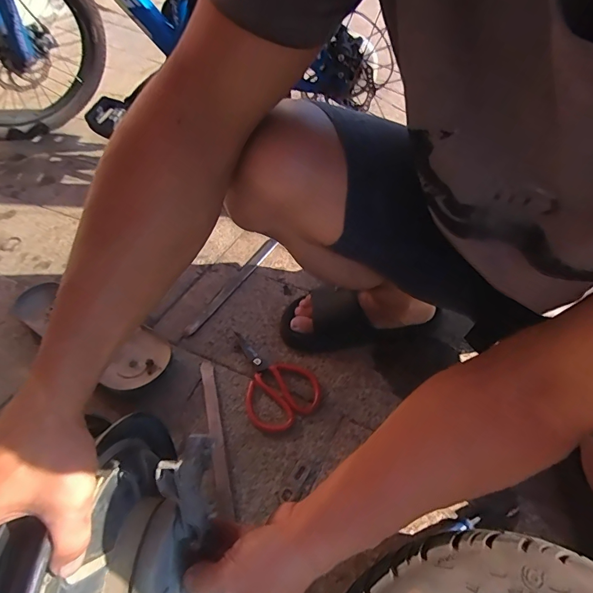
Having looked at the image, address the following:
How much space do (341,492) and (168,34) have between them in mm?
924

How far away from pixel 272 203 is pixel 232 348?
1.220 feet

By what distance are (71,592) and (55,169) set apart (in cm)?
103.3

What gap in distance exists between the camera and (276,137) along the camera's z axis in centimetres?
30.4

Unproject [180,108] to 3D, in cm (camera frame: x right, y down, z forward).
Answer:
(-7.7, -12.4, 26.6)

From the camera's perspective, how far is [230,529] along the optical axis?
0.357 meters

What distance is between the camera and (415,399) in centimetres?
31.2

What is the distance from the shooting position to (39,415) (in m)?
0.251

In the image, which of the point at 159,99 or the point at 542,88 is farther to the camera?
the point at 159,99

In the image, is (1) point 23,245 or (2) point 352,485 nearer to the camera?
(2) point 352,485

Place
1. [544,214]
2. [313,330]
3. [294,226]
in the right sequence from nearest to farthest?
[544,214]
[294,226]
[313,330]

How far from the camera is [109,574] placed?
0.291 metres

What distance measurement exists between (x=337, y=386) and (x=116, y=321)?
0.389 m

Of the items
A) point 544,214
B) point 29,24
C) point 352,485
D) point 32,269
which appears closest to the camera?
point 544,214

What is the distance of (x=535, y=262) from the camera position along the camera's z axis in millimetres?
247

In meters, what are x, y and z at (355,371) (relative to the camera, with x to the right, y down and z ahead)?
(0.089, 0.114, 0.610)

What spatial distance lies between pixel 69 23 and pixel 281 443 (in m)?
1.193

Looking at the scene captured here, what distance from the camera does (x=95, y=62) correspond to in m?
1.118

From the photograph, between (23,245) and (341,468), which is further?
(23,245)

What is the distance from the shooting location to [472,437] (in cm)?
27.0

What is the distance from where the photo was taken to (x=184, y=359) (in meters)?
0.644

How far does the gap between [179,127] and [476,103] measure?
184mm

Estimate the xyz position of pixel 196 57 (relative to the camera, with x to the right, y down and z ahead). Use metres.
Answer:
(-0.065, -0.156, 0.263)
